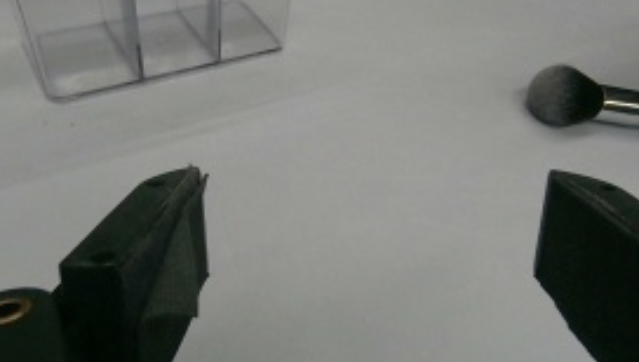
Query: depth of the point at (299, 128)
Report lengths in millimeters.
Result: 247 millimeters
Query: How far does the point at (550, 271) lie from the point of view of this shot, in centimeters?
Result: 9.6 centimeters
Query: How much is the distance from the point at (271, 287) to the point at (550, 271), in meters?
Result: 0.110 meters
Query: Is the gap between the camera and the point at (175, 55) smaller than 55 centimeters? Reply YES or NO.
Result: YES
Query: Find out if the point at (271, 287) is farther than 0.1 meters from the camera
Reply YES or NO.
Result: YES
